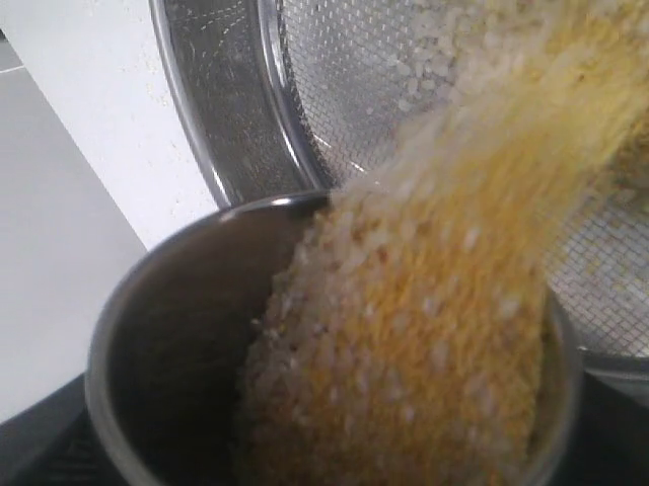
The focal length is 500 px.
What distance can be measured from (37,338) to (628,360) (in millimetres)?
819

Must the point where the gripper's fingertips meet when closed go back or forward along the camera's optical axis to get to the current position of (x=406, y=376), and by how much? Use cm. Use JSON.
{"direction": "back", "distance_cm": 4.0}

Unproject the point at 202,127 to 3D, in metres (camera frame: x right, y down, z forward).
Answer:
(-0.042, -0.033, 0.175)

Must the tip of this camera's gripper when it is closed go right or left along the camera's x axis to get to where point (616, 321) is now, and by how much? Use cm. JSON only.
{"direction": "right", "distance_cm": 8.0}

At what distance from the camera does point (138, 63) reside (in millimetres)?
310

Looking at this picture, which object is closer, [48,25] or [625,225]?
[625,225]

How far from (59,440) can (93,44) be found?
0.339m

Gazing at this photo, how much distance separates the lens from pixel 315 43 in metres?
0.180

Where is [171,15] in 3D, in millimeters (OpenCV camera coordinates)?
(-48, -65, 159)

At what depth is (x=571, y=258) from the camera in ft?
0.460

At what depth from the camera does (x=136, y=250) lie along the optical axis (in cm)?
88.1

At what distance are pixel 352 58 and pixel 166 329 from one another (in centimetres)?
11.3

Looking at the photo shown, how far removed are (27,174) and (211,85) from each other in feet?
2.619

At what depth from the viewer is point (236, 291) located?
11.0cm

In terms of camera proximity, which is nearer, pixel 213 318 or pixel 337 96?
pixel 213 318

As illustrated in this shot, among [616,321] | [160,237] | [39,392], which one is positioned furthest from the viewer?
[39,392]

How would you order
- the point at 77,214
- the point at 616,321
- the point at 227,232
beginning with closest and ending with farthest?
the point at 227,232 → the point at 616,321 → the point at 77,214

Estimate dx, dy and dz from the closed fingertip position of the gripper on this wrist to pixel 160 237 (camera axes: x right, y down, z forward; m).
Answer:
(-0.140, -0.018, 0.305)

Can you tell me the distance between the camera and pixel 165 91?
302mm

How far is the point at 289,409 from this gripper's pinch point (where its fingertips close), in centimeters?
4.2

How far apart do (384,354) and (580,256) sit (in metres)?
0.083

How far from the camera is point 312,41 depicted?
0.181 metres

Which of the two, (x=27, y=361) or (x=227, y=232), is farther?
(x=27, y=361)

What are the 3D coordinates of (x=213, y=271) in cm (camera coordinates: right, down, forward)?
(-2.3, 1.1, 10.6)

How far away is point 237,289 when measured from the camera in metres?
0.110

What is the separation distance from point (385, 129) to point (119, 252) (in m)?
0.792

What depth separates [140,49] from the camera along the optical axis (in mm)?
300
